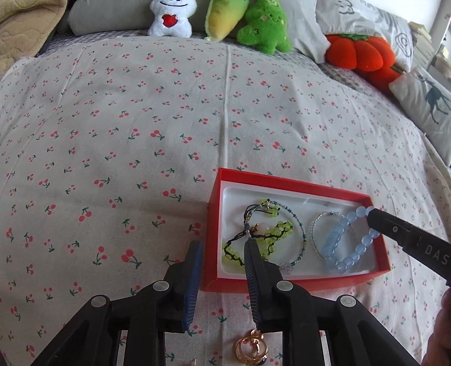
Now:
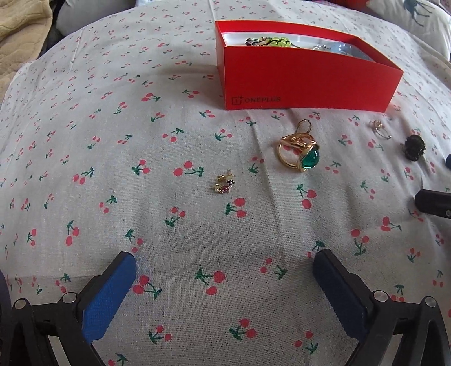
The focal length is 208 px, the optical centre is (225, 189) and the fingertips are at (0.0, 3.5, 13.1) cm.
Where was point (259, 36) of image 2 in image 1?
[263, 198]
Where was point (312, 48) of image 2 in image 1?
[315, 221]
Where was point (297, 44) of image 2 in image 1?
[301, 208]
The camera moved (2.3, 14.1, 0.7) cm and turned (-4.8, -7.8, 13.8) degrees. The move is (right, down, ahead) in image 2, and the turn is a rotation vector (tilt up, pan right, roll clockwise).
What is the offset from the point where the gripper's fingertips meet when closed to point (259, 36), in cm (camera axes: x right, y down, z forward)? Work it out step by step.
Match in image 1: (263, 198)
Lens distortion: too large to triangulate
Depth ≈ 17.1 cm
Right of the camera ≈ 3.4 cm
Down from the camera ≈ -15.9 cm
Offset = (right, down, depth) - fingertips = (3.4, -15.9, 17.1) - (0.0, 3.5, 13.1) = (3.4, -19.4, 4.0) cm
Between the fingers? no
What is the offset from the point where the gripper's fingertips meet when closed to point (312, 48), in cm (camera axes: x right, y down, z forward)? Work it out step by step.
Match in image 1: (315, 221)
Lens distortion: too large to triangulate
Depth ≈ 17.0 cm
Right of the camera ≈ 9.3 cm
Down from the camera ≈ -15.1 cm
Offset = (right, down, depth) - fingertips = (9.3, -15.1, 17.0) - (0.0, 3.5, 13.1) = (9.3, -18.6, 3.9) cm
Between the fingers? no
